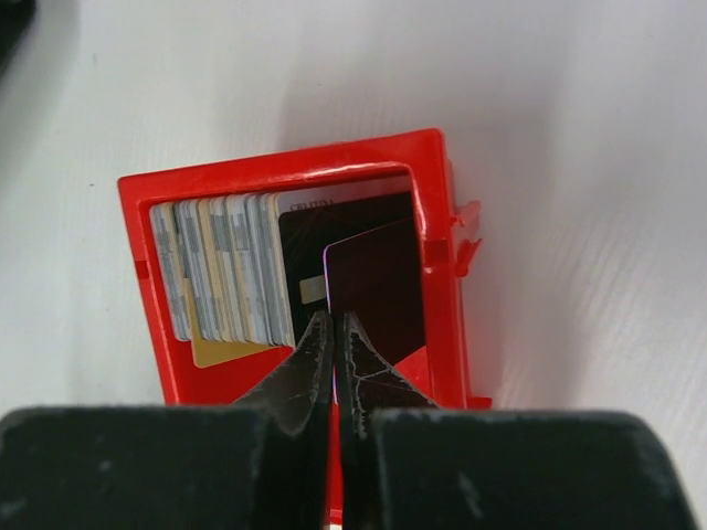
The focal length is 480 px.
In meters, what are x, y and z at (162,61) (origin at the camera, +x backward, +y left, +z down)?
(-0.239, 0.097, -0.104)

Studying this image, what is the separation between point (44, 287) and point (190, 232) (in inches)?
8.30

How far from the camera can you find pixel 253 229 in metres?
0.156

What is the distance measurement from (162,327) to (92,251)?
0.144 m

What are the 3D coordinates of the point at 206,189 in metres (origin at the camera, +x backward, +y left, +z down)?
(-0.160, 0.050, -0.026)

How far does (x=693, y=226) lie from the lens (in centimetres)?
17.9

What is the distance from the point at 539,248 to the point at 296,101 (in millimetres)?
126

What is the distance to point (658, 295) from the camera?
0.616 feet

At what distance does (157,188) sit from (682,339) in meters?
0.207

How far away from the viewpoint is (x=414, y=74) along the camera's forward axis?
0.656 ft

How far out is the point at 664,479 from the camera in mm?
31

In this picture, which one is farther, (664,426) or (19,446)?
(664,426)

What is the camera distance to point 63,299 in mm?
309

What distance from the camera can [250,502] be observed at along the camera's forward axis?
0.102 ft

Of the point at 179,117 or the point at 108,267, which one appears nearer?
the point at 179,117

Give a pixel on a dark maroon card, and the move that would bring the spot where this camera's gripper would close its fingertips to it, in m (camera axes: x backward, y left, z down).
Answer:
(376,282), offset (-0.012, -0.013, -0.012)

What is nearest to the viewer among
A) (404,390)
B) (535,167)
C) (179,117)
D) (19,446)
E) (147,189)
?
(19,446)

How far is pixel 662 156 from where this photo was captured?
0.177m
